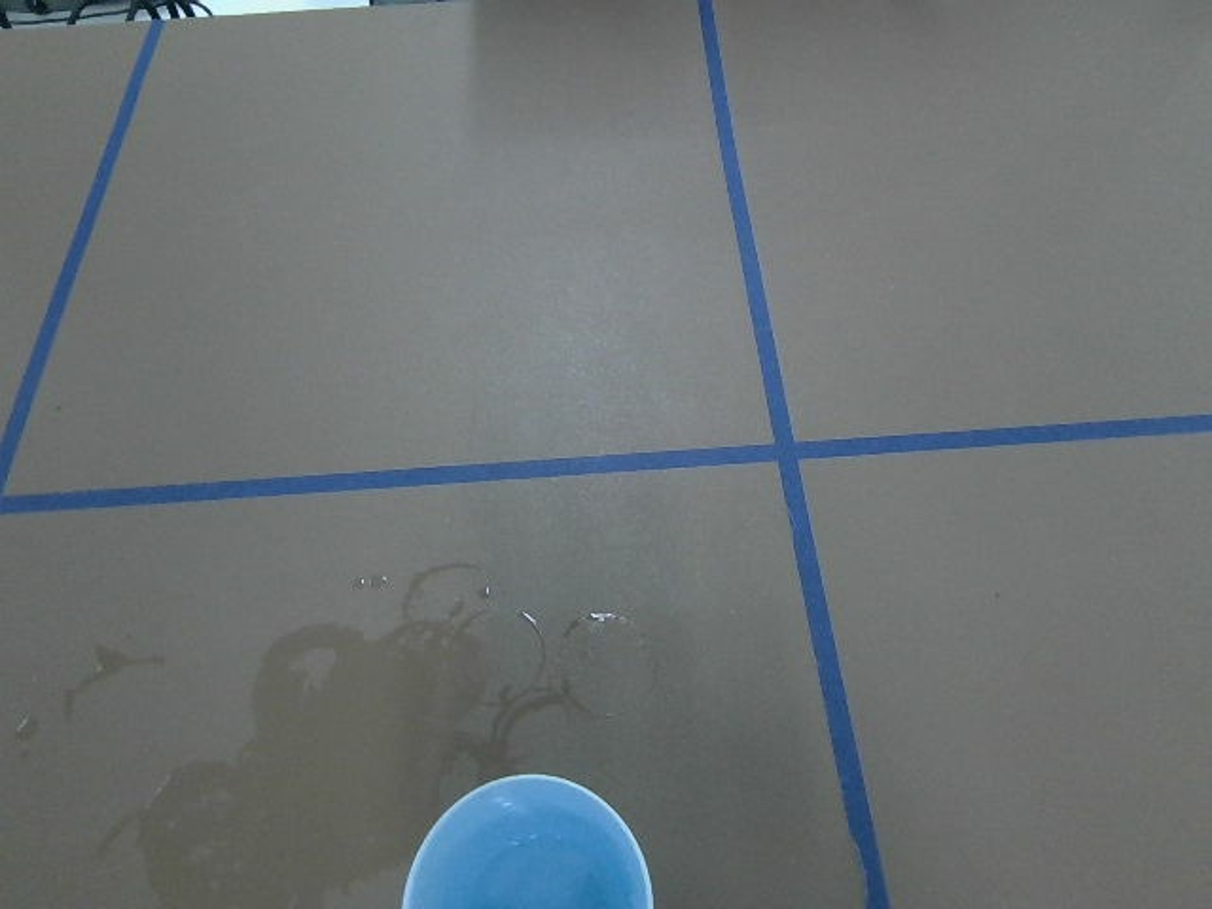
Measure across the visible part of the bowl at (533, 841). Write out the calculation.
True size ≈ 6.6 cm
Edge pixels: (425, 841), (635, 841)
Size in pixels = 635 - 425 = 210 px
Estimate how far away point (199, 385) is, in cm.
46.7
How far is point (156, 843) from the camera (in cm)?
35.2
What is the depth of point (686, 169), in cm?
54.2
